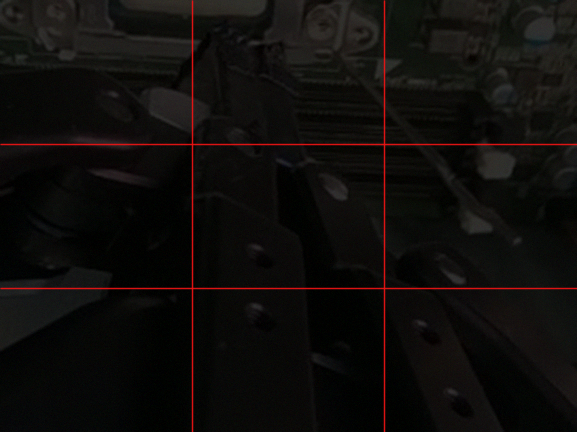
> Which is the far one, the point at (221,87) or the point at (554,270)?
the point at (554,270)
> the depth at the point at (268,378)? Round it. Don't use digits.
eight centimetres
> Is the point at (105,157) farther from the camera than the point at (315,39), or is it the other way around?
the point at (315,39)
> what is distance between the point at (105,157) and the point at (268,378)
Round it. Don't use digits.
four centimetres
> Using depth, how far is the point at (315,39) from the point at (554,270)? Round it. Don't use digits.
ten centimetres
